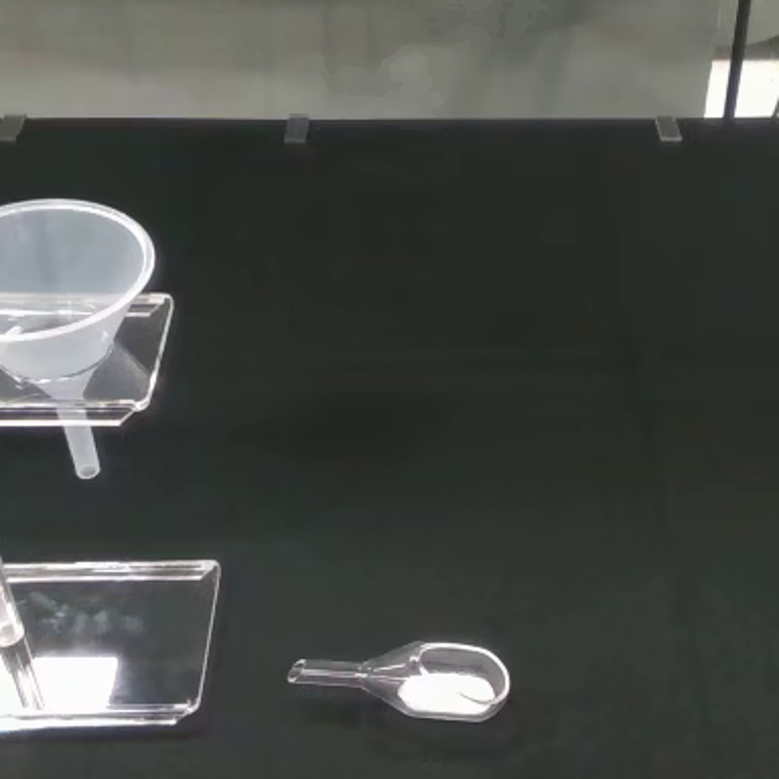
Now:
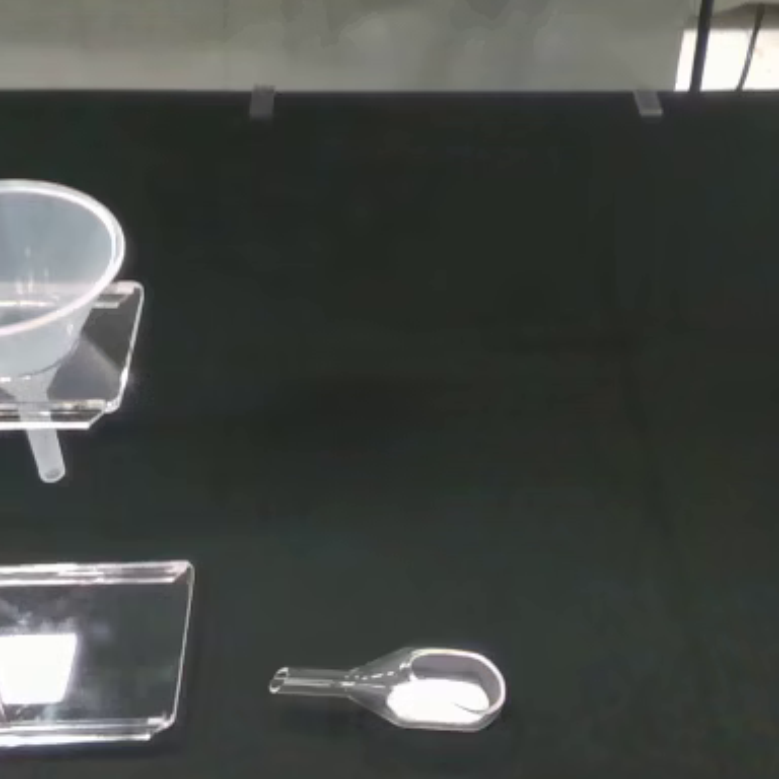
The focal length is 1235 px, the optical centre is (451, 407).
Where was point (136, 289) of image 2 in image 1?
[167, 299]
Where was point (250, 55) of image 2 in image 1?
[289, 86]
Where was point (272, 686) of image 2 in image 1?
[290, 676]
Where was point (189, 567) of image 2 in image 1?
[216, 565]
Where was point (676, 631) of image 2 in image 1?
[677, 632]
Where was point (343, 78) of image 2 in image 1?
[378, 107]
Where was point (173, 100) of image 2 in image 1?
[212, 128]
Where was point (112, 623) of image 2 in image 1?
[143, 617]
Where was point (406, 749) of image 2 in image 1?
[416, 738]
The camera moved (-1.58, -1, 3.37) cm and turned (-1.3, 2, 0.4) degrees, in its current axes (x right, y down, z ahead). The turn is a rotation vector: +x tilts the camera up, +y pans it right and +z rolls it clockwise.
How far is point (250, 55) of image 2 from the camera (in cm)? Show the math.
Same point in image 1: (289, 86)
Lens distortion: small
With the camera's turn undone = (289, 86) rotated by (1.3, -2, -0.4) degrees = (241, 55)
Parallax in x = 241 - 250 = -9 px, too small to triangulate
Depth by eye ≈ 138.2 cm
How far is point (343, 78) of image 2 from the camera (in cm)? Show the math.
Same point in image 1: (378, 107)
Lens distortion: small
With the camera's turn undone = (378, 107) rotated by (1.3, -2, -0.4) degrees = (332, 77)
Parallax in x = 332 - 343 = -11 px
Pixels from centre = 332 - 451 = -119 px
Depth = (focal length · move right - pixels from centre · move ahead) / parallax = (1235 · (-1.58) - (-119) · 3.37) / (-11) = (-1951.3 - (-401.03)) / (-11) = -1550.27 / (-11) = 140.9 cm
